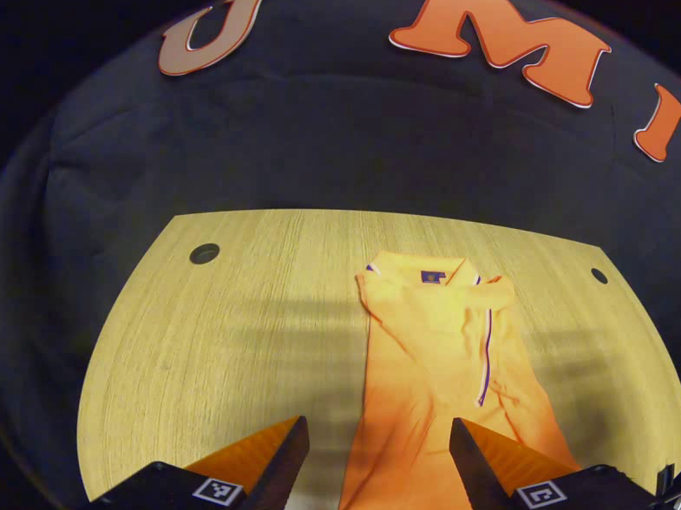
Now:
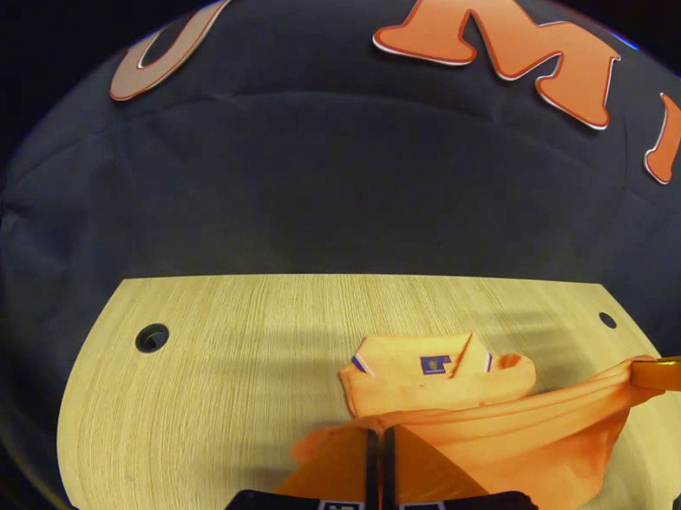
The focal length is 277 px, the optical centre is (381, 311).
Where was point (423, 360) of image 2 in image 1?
[423, 273]
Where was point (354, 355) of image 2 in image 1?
[368, 264]
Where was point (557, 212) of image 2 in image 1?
[547, 172]
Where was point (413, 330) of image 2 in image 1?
[418, 252]
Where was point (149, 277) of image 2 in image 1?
[199, 213]
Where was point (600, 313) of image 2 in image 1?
[593, 269]
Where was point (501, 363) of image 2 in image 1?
[488, 282]
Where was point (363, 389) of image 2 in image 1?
[373, 284]
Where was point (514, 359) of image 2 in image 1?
[497, 278]
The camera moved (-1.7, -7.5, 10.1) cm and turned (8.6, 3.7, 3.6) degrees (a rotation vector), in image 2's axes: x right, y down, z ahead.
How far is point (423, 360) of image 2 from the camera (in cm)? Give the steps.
Same point in image 1: (423, 273)
Lens distortion: too large to triangulate
Depth ≈ 34.3 cm
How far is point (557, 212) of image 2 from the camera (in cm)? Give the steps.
Same point in image 1: (547, 172)
Lens distortion: too large to triangulate
Depth ≈ 38.5 cm
